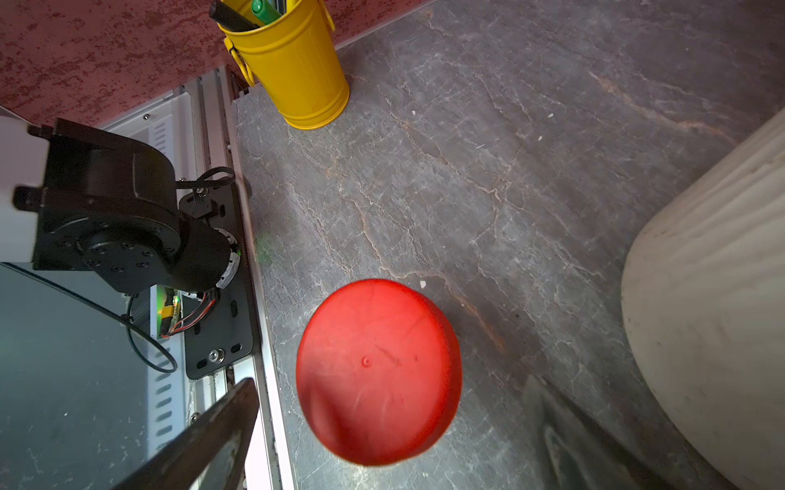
how far away is the red lid @ (380,353) from the camera in this shot
(in centimetres) 10.9
Q: in the tool frame, how should the end effector translate to align with the red lid @ (380,353)? (in centimetres) left 0.4, up 0.2
